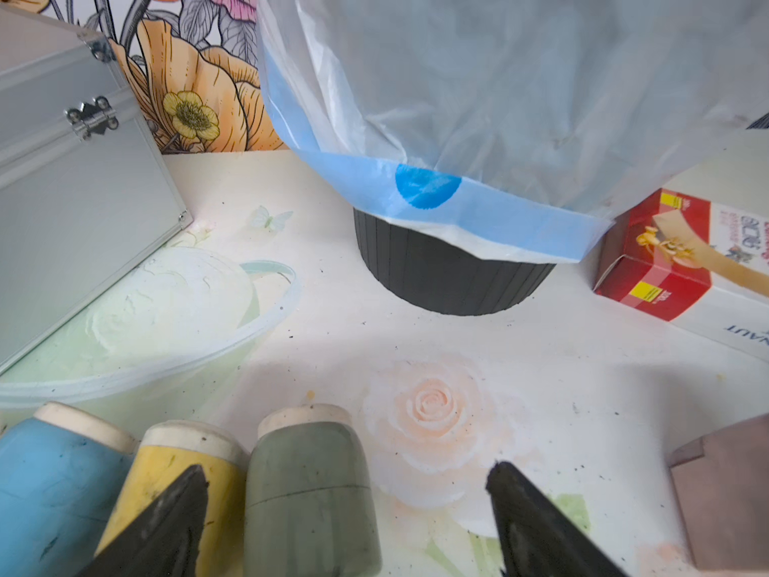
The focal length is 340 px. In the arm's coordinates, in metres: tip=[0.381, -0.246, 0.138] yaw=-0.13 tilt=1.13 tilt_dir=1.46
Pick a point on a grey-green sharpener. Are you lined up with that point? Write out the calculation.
Grey-green sharpener: pixel (309, 498)
Where the gripper would land, going straight down: (358, 513)
Error right in the image: about -0.020 m
Error up in the image: about 0.003 m
Image right, in the arm's axes = (cos(yaw), sin(yaw)) = (cos(-0.13), sin(-0.13)) = (0.992, -0.130)
Image up, in the arm's axes = (-sin(yaw), cos(yaw)) = (0.130, 0.992)
Move = error right * image right + error up * image up = -0.020 * (0.992, -0.130) + 0.003 * (0.130, 0.992) = (-0.019, 0.006) m
New position = tip + move = (0.381, -0.246) + (-0.019, 0.006) = (0.362, -0.240) m
Distance to move = sqrt((-0.019)^2 + 0.006^2) = 0.01992 m
Lined up (within 0.02 m)? 0.01992 < 0.02, so yes
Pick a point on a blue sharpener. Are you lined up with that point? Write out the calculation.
Blue sharpener: pixel (26, 503)
Where the gripper would land, going straight down: (358, 513)
Error right in the image: about -0.138 m
Error up in the image: about 0.003 m
Image right, in the arm's axes = (cos(yaw), sin(yaw)) = (cos(-0.13), sin(-0.13)) = (0.992, -0.130)
Image up, in the arm's axes = (-sin(yaw), cos(yaw)) = (0.130, 0.992)
Move = error right * image right + error up * image up = -0.138 * (0.992, -0.130) + 0.003 * (0.130, 0.992) = (-0.137, 0.021) m
New position = tip + move = (0.381, -0.246) + (-0.137, 0.021) = (0.244, -0.225) m
Distance to move = sqrt((-0.137)^2 + 0.021^2) = 0.139 m
Lined up (within 0.02 m)? 0.139 >= 0.02, so no
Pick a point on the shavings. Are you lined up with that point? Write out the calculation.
Shavings: pixel (576, 407)
Where the gripper would land, going straight down: (358, 513)
Error right in the image: about 0.152 m
Error up in the image: about 0.069 m
Image right, in the arm's axes = (cos(yaw), sin(yaw)) = (cos(-0.13), sin(-0.13)) = (0.992, -0.130)
Image up, in the arm's axes = (-sin(yaw), cos(yaw)) = (0.130, 0.992)
Move = error right * image right + error up * image up = 0.152 * (0.992, -0.130) + 0.069 * (0.130, 0.992) = (0.160, 0.049) m
New position = tip + move = (0.381, -0.246) + (0.160, 0.049) = (0.541, -0.197) m
Distance to move = sqrt(0.160^2 + 0.049^2) = 0.167 m
Lined up (within 0.02 m)? 0.167 >= 0.02, so no
